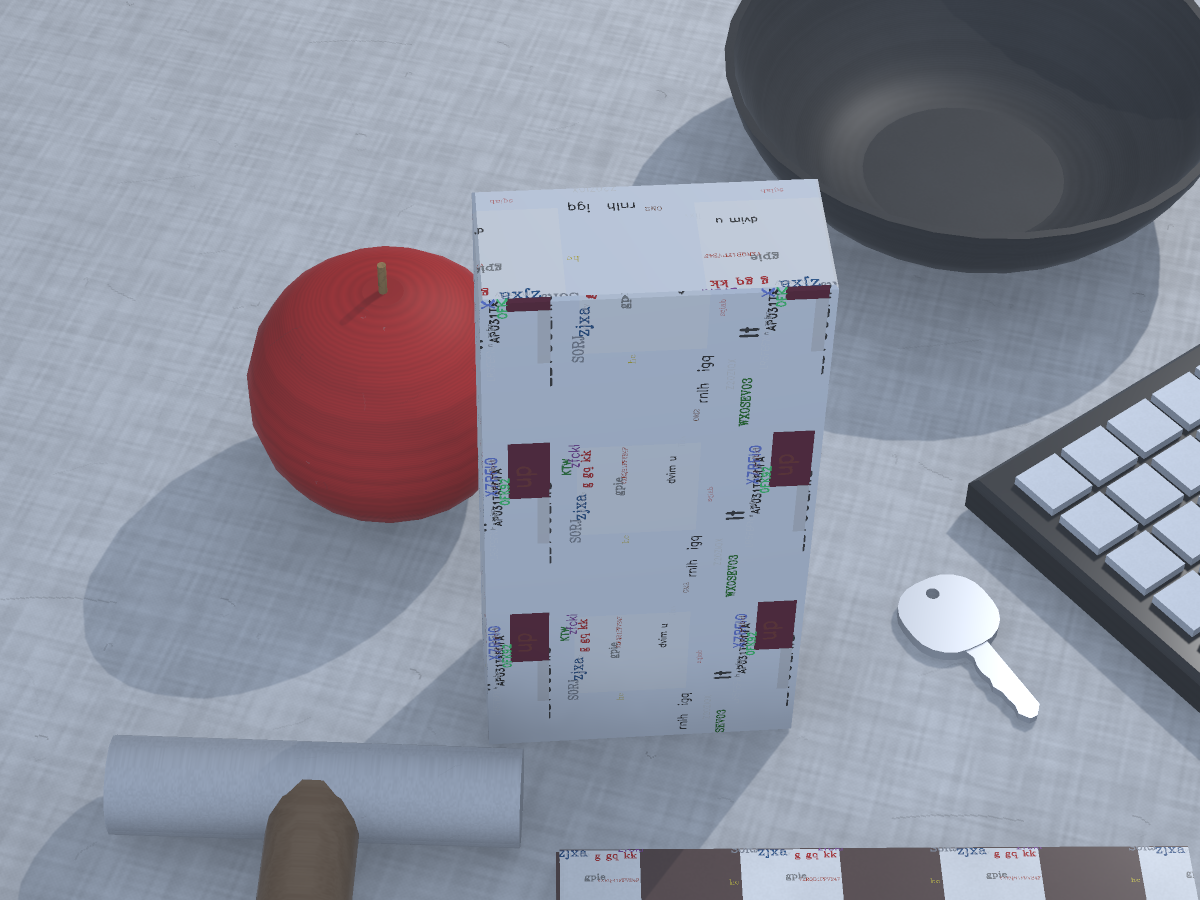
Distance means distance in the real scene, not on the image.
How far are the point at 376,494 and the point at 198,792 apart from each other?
10.5 centimetres

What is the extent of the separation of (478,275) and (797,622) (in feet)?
0.49

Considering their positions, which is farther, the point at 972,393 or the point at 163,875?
the point at 972,393

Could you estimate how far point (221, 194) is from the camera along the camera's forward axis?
36.58 inches

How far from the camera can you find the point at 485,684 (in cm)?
78.7

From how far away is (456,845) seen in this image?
0.74 metres

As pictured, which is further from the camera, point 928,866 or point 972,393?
point 972,393

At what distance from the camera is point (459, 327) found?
789 millimetres

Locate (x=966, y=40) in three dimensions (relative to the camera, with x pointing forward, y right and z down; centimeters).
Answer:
(96.7, 12.7, -14.2)

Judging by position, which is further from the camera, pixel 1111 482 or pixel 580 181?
pixel 580 181

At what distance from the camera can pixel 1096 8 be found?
3.125ft

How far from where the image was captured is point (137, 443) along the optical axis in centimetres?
85.2

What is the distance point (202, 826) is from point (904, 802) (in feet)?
0.63

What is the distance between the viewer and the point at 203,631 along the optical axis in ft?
2.63

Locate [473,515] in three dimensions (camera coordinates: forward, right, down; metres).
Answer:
(0.834, -0.038, 0.020)

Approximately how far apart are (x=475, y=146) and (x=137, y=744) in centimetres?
28.5

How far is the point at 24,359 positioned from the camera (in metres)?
0.88
